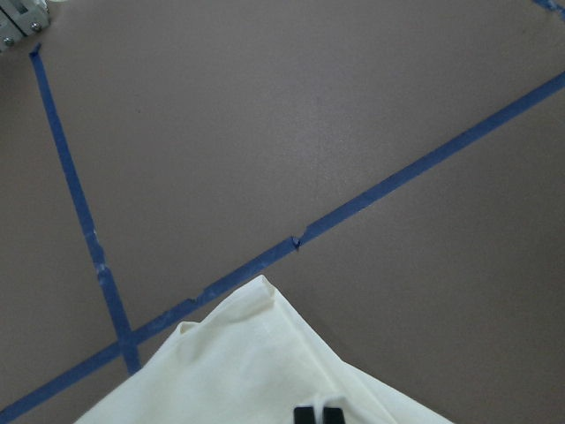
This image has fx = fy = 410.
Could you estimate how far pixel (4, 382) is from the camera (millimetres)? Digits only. 265
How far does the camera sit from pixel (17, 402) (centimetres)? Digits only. 25.7
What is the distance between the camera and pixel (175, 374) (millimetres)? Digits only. 240
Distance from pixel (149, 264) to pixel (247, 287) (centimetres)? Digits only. 7.6
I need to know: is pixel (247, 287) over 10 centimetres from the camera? yes
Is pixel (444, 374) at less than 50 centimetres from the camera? yes
